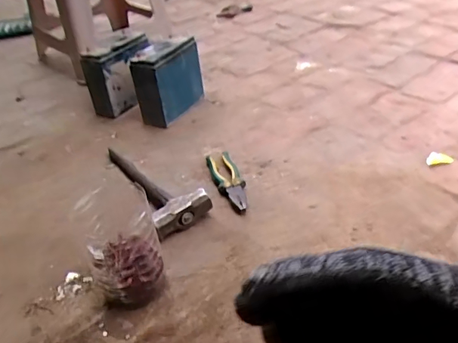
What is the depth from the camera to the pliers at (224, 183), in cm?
86.9
